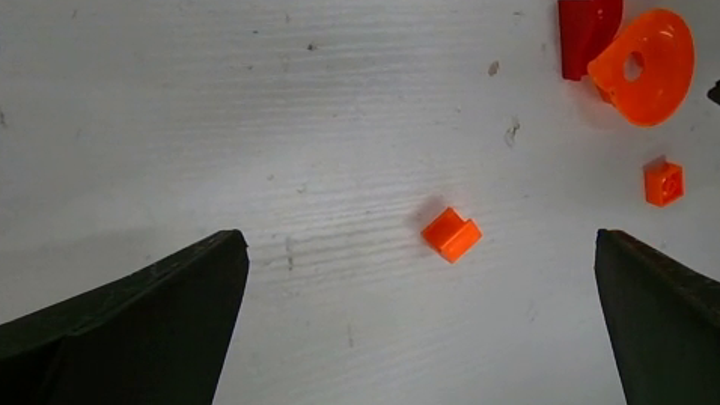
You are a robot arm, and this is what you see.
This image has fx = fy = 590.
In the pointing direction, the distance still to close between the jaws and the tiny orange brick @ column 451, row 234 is 4 cm.
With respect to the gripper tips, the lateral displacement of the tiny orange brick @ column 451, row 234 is 1 cm right.
